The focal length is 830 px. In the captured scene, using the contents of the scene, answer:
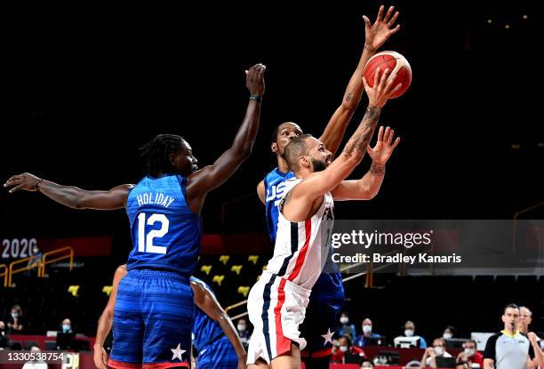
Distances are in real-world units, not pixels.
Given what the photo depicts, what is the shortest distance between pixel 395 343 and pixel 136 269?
10867 mm

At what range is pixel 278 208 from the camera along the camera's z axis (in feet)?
15.9

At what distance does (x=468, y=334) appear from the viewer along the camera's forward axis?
53.1 ft

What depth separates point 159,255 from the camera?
189 inches

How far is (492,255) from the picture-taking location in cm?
1844

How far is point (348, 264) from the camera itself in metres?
18.8

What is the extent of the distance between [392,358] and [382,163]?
8666mm

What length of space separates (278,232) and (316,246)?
246 mm

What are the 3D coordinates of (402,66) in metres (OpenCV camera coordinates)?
(0.77, -0.70, 4.91)

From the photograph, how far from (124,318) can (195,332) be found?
41.8 inches

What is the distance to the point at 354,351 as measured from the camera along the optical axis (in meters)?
13.5

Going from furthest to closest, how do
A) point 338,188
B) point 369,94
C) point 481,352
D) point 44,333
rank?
point 44,333, point 481,352, point 338,188, point 369,94

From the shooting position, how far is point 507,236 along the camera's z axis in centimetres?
1831

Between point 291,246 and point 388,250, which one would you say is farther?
point 388,250

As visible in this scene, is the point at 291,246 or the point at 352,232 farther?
the point at 352,232

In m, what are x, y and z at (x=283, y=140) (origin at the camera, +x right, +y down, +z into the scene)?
(0.07, -0.29, 5.48)

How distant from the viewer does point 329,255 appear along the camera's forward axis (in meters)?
5.39

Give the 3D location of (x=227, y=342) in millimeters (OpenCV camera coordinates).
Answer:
(-302, 1065, 5594)

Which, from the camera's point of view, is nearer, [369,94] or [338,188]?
[369,94]

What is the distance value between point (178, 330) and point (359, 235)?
1445cm

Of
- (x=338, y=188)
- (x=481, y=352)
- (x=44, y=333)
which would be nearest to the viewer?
(x=338, y=188)

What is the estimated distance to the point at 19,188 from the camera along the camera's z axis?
534 cm

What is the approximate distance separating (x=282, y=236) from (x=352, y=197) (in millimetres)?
862
